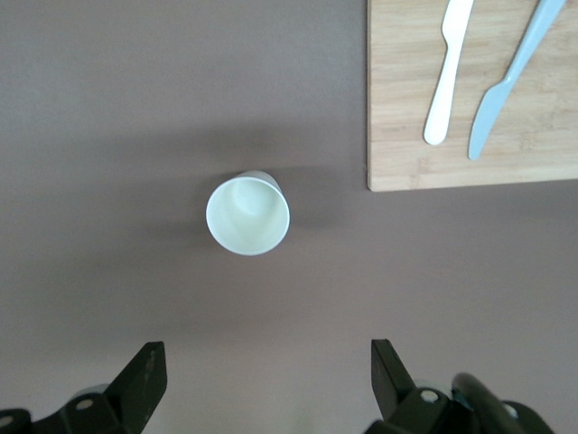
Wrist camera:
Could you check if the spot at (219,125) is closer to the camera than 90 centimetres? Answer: Yes.
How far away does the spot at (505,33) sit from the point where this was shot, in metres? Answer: About 0.332 metres.
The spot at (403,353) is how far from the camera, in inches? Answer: About 18.6 inches.
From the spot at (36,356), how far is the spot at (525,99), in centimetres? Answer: About 66.9 centimetres.
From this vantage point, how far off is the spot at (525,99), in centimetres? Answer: About 35.3 centimetres.
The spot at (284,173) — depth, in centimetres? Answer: About 39.1 centimetres.
